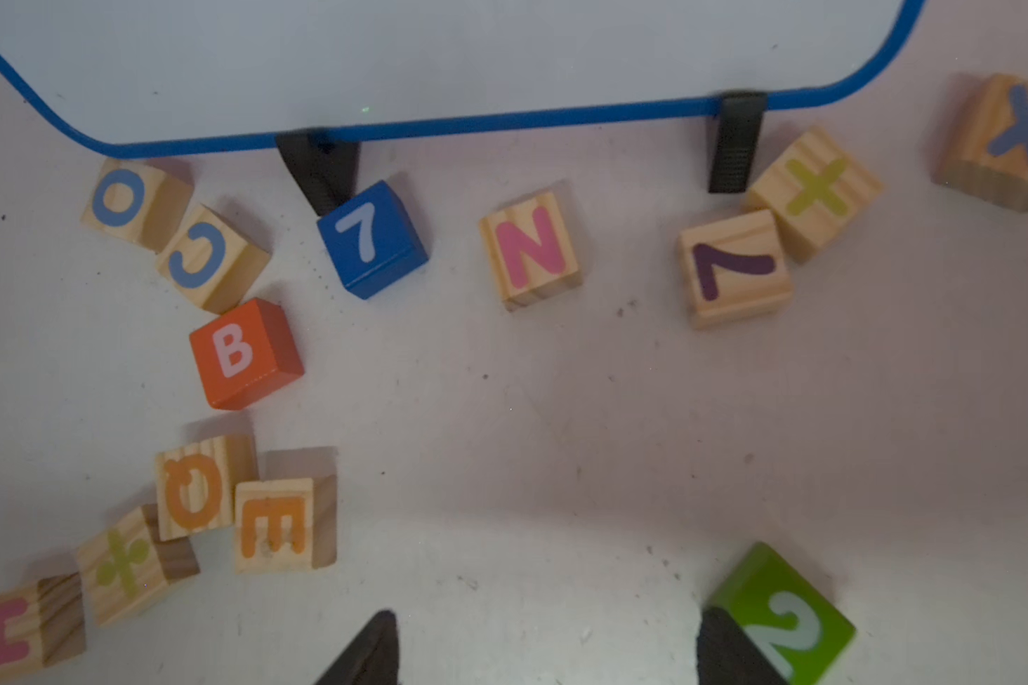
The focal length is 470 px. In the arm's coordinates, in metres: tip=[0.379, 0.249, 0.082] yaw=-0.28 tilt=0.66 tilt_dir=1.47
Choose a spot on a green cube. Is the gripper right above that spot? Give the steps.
Green cube: pixel (794, 625)
Where the gripper would land: (589, 564)
Gap right in the image ≈ 0.061 m
Gap up in the image ≈ -0.012 m
Image right, in the arm's axes = (cos(yaw), sin(yaw)) = (cos(-0.28), sin(-0.28)) = (0.961, -0.276)
Image up, in the arm's axes = (-sin(yaw), cos(yaw)) = (0.276, 0.961)
Move = gap right * image right + gap up * image up = 0.061 * (0.961, -0.276) + (-0.012) * (0.276, 0.961) = (0.055, -0.028) m
Target = tip + move = (0.379, 0.249) + (0.055, -0.028) = (0.434, 0.221) m
Length of the move = sqrt(0.055^2 + (-0.028)^2) = 0.062 m
Lined up (within 0.02 m)? 0.062 >= 0.02, so no
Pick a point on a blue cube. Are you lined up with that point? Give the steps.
Blue cube: pixel (373, 242)
Where the gripper would land: (589, 564)
Gap right in the image ≈ -0.078 m
Gap up in the image ≈ 0.106 m
Image right, in the arm's axes = (cos(yaw), sin(yaw)) = (cos(-0.28), sin(-0.28)) = (0.961, -0.276)
Image up, in the arm's axes = (-sin(yaw), cos(yaw)) = (0.276, 0.961)
Move = gap right * image right + gap up * image up = -0.078 * (0.961, -0.276) + 0.106 * (0.276, 0.961) = (-0.046, 0.123) m
Target = tip + move = (0.379, 0.249) + (-0.046, 0.123) = (0.333, 0.372) m
Length of the move = sqrt((-0.046)^2 + 0.123^2) = 0.131 m
Lined up (within 0.02 m)? 0.131 >= 0.02, so no
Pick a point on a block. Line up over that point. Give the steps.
Block: pixel (1009, 161)
Where the gripper would land: (589, 564)
Gap right in the image ≈ 0.138 m
Gap up in the image ≈ 0.122 m
Image right, in the arm's axes = (cos(yaw), sin(yaw)) = (cos(-0.28), sin(-0.28)) = (0.961, -0.276)
Image up, in the arm's axes = (-sin(yaw), cos(yaw)) = (0.276, 0.961)
Move = gap right * image right + gap up * image up = 0.138 * (0.961, -0.276) + 0.122 * (0.276, 0.961) = (0.166, 0.079) m
Target = tip + move = (0.379, 0.249) + (0.166, 0.079) = (0.545, 0.328) m
Length of the move = sqrt(0.166^2 + 0.079^2) = 0.184 m
Lined up already (within 0.02 m)? 0.184 >= 0.02, so no
